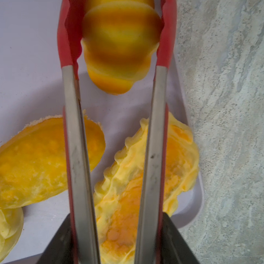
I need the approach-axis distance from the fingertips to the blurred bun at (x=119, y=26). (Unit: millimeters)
77
